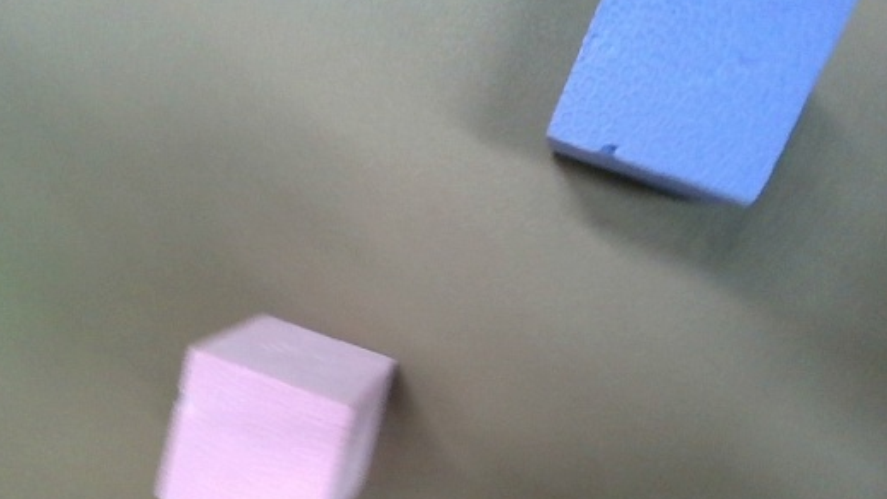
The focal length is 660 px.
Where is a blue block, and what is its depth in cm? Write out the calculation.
Pixel: (713, 35)
Opposite edges: (594, 20), (803, 105)
Size in pixels = √((803 - 594)² + (105 - 20)²) = 226 px
Real size ≈ 5.8 cm
Depth = focal length · real size / size in pixels = 660 · 5.8 / 226 = 16.9 cm
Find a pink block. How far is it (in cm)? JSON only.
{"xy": [277, 414], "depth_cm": 21.7}
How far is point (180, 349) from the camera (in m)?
0.293
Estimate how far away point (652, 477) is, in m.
0.251
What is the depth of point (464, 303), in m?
0.258
